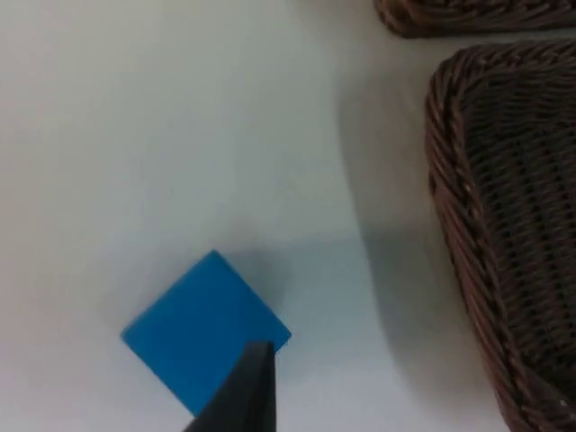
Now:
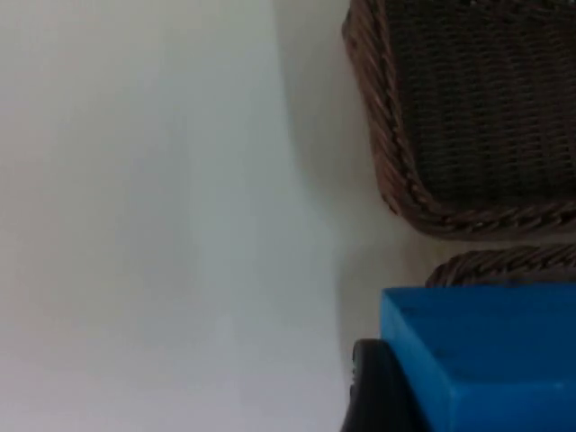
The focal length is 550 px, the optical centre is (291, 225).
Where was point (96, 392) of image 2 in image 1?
[97, 216]
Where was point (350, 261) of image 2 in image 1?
[352, 86]
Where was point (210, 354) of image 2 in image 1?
[211, 179]
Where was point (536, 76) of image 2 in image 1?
out of view
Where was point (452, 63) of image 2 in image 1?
out of view
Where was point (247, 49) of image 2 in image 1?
out of view
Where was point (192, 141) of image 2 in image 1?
out of view
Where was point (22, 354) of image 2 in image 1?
[15, 178]
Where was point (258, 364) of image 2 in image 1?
[263, 189]
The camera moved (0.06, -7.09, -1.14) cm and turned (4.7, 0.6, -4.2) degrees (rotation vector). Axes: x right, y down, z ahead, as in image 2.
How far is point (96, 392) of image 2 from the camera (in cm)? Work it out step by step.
In image 1: (97, 216)
Lens distortion: small
With the camera's turn undone = (97, 216) rotated by (-4.7, -0.6, 4.2) degrees = (90, 247)
Parallax in y = 247 − 392 = -145 px
Pixels from centre = 247 − 225 = 22 px
Depth = (focal length × move down − pixels from centre × move ahead) ÷ parallax = (550 × (-7.09) − 22 × (-1.14)) ÷ (-145) = (-3899.5 − (-25.08)) ÷ (-145) = -3874.42 ÷ (-145) = 26.7 cm
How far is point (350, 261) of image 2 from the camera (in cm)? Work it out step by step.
In image 1: (352, 86)
Lens distortion: small
With the camera's turn undone = (352, 86) rotated by (-4.7, -0.6, 4.2) degrees = (353, 138)
Parallax in y = 138 − 261 = -123 px
Pixels from centre = 138 − 225 = -87 px
Depth = (focal length × move down − pixels from centre × move ahead) ÷ parallax = (550 × (-7.09) − (-87) × (-1.14)) ÷ (-123) = (-3899.5 − 99.18) ÷ (-123) = -3998.68 ÷ (-123) = 32.5 cm
